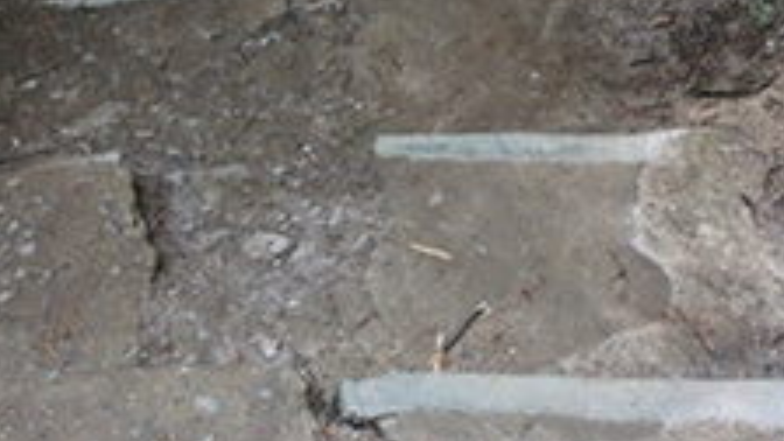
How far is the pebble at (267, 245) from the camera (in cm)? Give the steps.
Edge pixels: (243, 241), (291, 250)
Actual size ≈ 10.7 cm
Size in the image = √((291 - 243)² + (250 - 241)²) = 49 px
Focal length ≈ 1060 px
Depth = focal length · actual size / size in the image = 1060 · 10.7 / 49 = 231.5 cm
